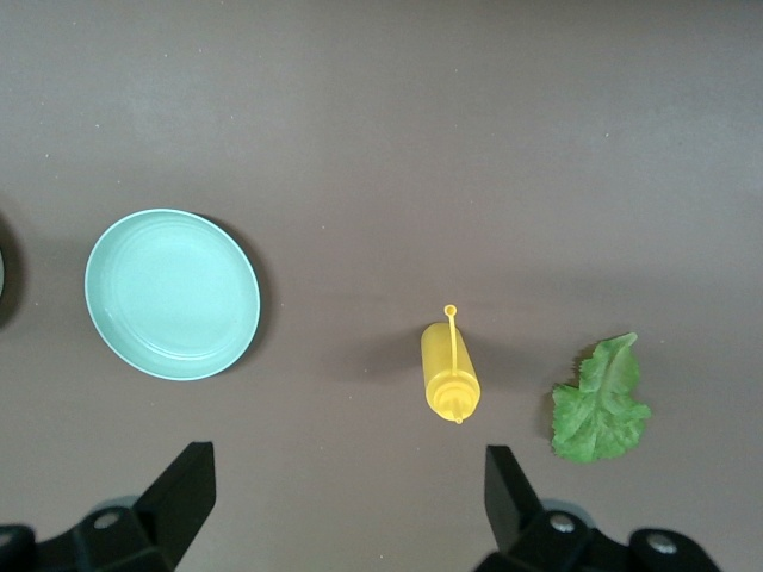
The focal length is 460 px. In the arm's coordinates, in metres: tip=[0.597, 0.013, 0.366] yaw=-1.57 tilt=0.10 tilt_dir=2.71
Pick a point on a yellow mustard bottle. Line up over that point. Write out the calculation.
Yellow mustard bottle: pixel (451, 384)
Going straight down, the gripper lands at: (384, 274)
Offset right in the picture ≈ 0.060 m
Offset up in the picture ≈ -0.069 m
Picture right, in the arm's axes = (cos(yaw), sin(yaw)) = (cos(-1.57), sin(-1.57)) = (0.001, -1.000)
Picture up, in the arm's axes = (-sin(yaw), cos(yaw)) = (1.000, 0.001)
Move = offset right × picture right + offset up × picture up = 0.060 × (0.001, -1.000) + (-0.069) × (1.000, 0.001) = (-0.069, -0.060) m
Goal = tip + move = (0.597, 0.013) + (-0.069, -0.060) = (0.528, -0.047) m
Length of the move = √((-0.069)² + (-0.060)²) = 0.091 m
Already lined up (within 0.02 m)? 0.091 ≥ 0.02, so no
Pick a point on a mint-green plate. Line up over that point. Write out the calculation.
Mint-green plate: pixel (171, 285)
Going straight down, the gripper lands at: (384, 274)
Offset right in the picture ≈ -0.247 m
Offset up in the picture ≈ -0.010 m
Picture right, in the arm's axes = (cos(yaw), sin(yaw)) = (cos(-1.57), sin(-1.57)) = (0.001, -1.000)
Picture up, in the arm's axes = (-sin(yaw), cos(yaw)) = (1.000, 0.001)
Move = offset right × picture right + offset up × picture up = -0.247 × (0.001, -1.000) + (-0.010) × (1.000, 0.001) = (-0.010, 0.247) m
Goal = tip + move = (0.597, 0.013) + (-0.010, 0.247) = (0.587, 0.260) m
Length of the move = √((-0.010)² + 0.247²) = 0.247 m
Already lined up (within 0.02 m)? 0.247 ≥ 0.02, so no
